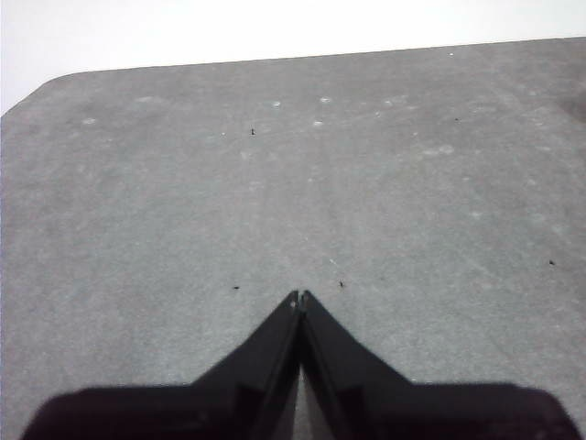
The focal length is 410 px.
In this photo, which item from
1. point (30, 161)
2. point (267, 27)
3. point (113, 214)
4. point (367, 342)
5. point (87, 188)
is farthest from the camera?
point (267, 27)

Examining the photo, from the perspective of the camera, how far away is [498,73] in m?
0.56

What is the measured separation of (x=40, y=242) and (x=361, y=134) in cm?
31.4

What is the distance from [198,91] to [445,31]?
15.68 inches

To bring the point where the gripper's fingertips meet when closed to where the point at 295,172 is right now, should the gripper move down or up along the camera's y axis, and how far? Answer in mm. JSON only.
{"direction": "up", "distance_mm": 72}

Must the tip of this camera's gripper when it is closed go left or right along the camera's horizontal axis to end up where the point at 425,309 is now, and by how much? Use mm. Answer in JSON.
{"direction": "right", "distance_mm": 78}

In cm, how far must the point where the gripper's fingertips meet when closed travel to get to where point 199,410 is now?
8.0

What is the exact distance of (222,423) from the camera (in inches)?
2.05

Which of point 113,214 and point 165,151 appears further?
point 165,151

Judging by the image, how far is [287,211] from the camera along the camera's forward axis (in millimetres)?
345

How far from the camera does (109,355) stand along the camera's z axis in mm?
244

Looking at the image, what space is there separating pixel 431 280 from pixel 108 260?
0.23 m

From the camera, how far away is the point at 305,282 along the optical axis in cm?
28.0

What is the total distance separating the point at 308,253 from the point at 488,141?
0.786 ft

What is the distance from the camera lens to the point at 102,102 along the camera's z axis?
56.7 centimetres

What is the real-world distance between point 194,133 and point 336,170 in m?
0.18

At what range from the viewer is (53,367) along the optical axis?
240 mm

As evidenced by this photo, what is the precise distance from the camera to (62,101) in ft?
1.90

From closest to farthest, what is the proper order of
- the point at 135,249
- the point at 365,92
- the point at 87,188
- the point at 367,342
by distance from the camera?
the point at 367,342 < the point at 135,249 < the point at 87,188 < the point at 365,92

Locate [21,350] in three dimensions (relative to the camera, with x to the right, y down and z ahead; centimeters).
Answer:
(-16.7, 7.8, 25.0)

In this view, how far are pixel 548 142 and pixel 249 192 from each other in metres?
0.30

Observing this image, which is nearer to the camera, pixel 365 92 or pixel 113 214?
pixel 113 214

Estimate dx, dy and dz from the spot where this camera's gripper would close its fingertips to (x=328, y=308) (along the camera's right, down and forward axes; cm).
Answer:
(1.8, 2.9, 12.9)

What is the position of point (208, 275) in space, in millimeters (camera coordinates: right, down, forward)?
(-64, 38, 291)

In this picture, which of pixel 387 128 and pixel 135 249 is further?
pixel 387 128

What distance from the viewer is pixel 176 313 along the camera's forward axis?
265 millimetres

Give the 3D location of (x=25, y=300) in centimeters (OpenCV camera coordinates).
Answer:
(-18.6, 5.4, 28.2)
